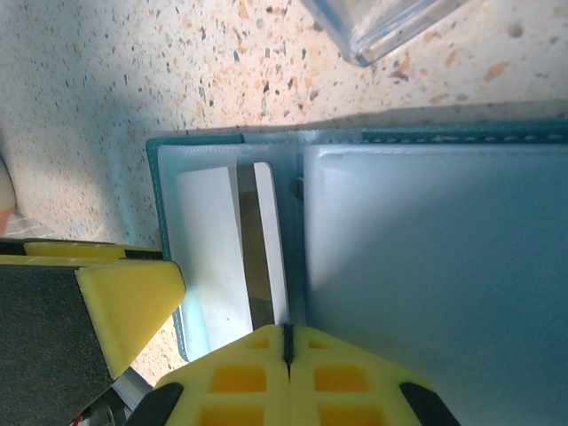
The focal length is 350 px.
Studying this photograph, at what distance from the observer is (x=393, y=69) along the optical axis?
74 mm

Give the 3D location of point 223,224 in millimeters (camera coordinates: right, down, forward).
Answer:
(-20, 3, 114)

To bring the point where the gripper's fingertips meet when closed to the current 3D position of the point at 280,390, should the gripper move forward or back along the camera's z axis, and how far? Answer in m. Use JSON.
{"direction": "back", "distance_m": 0.033}

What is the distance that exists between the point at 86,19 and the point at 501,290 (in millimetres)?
196

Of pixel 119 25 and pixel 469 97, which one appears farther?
pixel 119 25

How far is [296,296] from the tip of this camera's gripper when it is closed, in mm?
14

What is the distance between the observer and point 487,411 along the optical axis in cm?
6.9

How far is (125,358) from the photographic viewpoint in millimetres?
105

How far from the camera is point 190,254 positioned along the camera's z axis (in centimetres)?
13.5

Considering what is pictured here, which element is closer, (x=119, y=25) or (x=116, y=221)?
(x=119, y=25)

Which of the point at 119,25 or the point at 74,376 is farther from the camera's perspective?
the point at 119,25

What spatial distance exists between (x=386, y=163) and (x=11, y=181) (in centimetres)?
43.0

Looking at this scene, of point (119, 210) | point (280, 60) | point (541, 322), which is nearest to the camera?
point (541, 322)

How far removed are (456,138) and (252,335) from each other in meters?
0.062

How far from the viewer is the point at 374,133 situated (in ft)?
0.262

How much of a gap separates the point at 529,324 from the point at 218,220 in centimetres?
8.7

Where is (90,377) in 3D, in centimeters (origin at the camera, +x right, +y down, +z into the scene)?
(-5.7, 4.7, 10.0)

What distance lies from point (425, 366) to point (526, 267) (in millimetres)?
31

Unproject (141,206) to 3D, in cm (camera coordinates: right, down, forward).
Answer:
(-7.1, -0.5, 17.1)

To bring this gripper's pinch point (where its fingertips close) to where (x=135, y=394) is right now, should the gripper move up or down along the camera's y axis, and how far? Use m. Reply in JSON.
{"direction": "down", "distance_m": 0.104}

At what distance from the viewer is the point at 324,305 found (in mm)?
89

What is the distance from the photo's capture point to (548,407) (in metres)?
0.063

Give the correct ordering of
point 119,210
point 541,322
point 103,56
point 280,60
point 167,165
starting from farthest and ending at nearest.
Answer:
point 119,210, point 103,56, point 167,165, point 280,60, point 541,322

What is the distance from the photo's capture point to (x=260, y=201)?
96 millimetres

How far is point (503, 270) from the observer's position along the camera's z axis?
62 millimetres

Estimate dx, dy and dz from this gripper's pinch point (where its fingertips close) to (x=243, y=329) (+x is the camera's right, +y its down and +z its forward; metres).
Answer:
(-0.016, 0.004, 0.025)

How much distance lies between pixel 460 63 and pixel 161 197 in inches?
4.57
